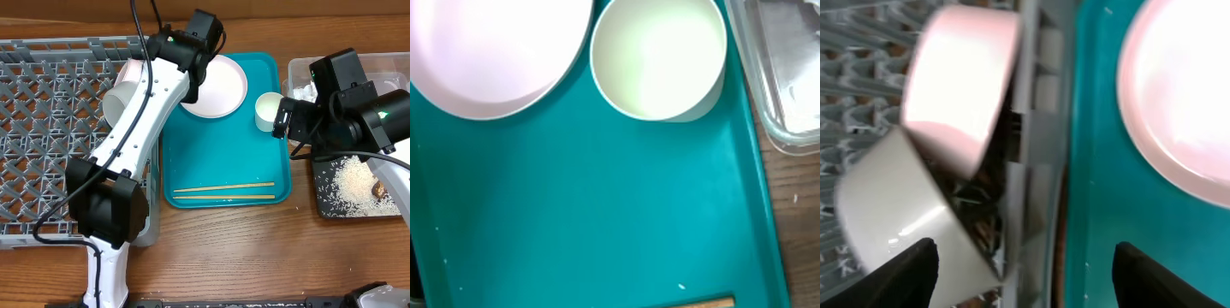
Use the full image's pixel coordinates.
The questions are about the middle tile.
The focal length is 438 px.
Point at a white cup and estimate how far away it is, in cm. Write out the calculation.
Position in the image: (659, 49)
Endpoints: (590, 51), (726, 51)
Size in the image = 726 - 590 = 136 px
Actual size ~ 7.6 cm
Distance = focal length * actual size / size in the image = 438 * 7.6 / 136 = 24.5 cm
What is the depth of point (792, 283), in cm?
31.2
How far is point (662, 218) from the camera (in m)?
0.33
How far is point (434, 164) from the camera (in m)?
0.38
